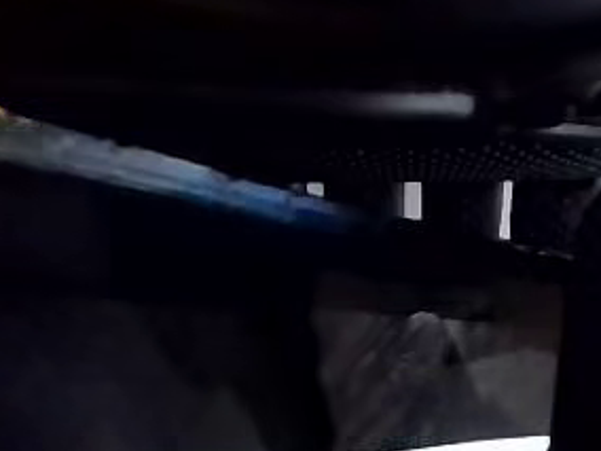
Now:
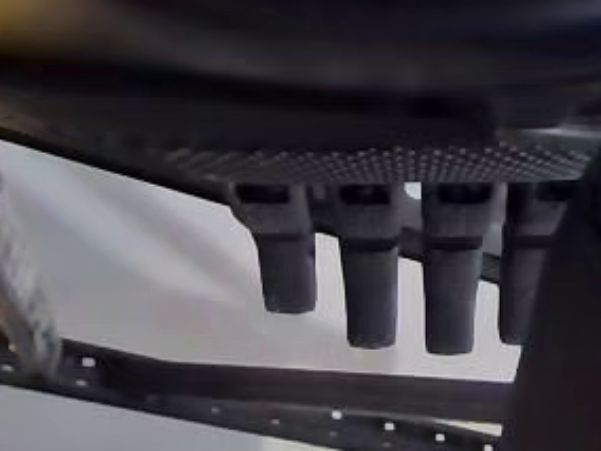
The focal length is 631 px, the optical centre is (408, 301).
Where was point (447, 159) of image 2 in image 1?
on the gripper
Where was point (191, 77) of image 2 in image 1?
on the gripper
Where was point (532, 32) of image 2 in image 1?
on the gripper
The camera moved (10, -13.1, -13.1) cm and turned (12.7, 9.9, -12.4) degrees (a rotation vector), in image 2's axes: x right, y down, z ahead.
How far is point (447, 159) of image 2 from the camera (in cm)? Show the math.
Same point in image 1: it moves with the camera, so can't triangulate
Estimated depth ≈ 7.2 cm
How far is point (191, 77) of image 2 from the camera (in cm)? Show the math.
Same point in image 1: it moves with the camera, so can't triangulate
Estimated depth ≈ 5.2 cm
